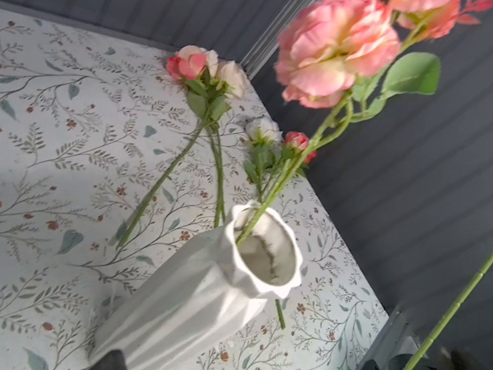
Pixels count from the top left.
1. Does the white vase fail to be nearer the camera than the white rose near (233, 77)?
no
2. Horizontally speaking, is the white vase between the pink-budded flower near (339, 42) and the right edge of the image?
no
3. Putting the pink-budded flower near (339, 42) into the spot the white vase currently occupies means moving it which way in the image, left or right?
left
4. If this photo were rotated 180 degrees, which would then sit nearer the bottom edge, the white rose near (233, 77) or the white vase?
the white rose
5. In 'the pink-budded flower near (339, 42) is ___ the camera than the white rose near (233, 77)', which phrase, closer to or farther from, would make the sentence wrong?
farther from
